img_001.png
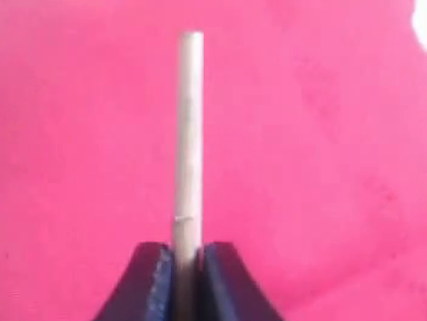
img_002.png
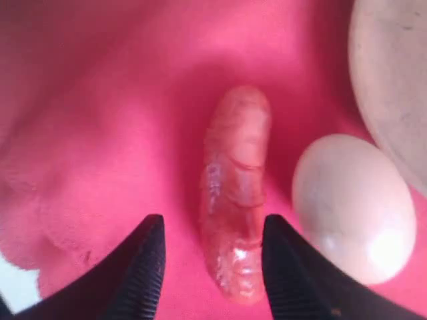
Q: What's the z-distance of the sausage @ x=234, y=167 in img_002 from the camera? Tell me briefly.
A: Roughly 13.6 cm.
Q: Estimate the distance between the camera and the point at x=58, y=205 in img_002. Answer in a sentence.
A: The depth is 16.4 cm.
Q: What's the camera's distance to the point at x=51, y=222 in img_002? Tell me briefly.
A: 16.5 cm.
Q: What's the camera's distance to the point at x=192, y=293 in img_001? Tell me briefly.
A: Somewhere near 9.9 cm.
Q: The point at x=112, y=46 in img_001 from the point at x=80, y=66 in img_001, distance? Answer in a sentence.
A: I'd say 1.2 cm.
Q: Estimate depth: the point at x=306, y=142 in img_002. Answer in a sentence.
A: I'd say 14.9 cm.
